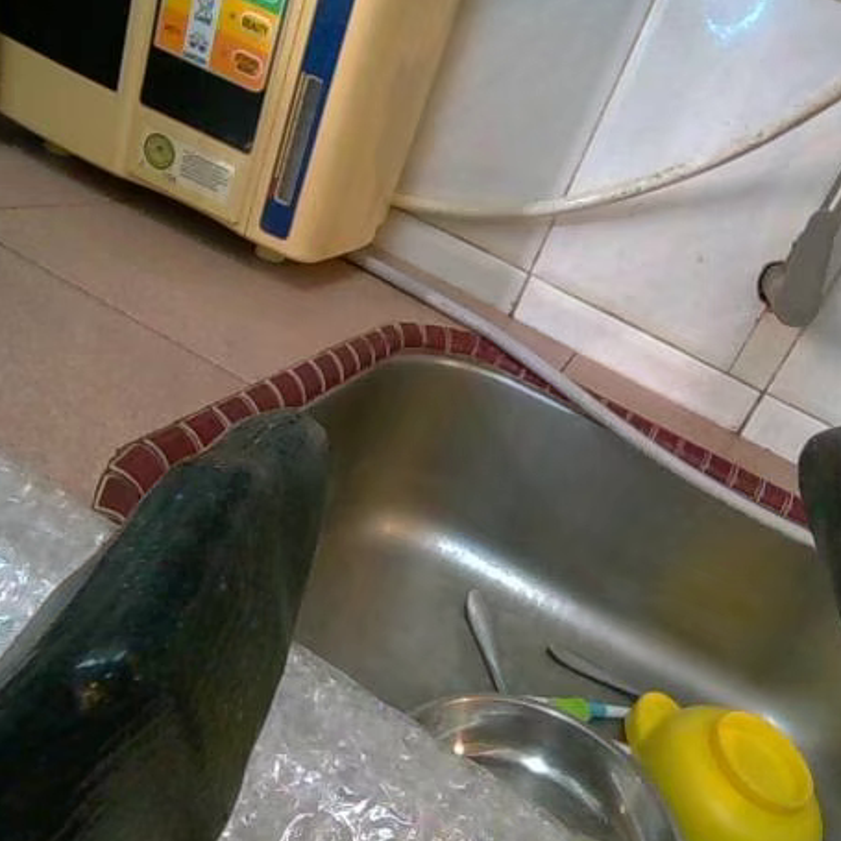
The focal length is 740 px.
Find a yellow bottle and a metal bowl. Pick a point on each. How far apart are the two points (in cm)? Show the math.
Yellow bottle: at (725, 775), depth ~ 39.3 cm
Metal bowl: at (540, 767), depth ~ 40.9 cm
Gap in the image plane ~ 9.8 cm
Depth gap = 40.9 - 39.3 = 1.6 cm
Straight-line distance = sqrt(gap in the image plane**2 + depth gap**2) = sqrt(9.8**2 + 1.6**2) = 9.9 cm
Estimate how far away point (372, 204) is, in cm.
48.3
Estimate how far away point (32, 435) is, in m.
0.248
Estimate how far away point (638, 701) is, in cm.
46.8
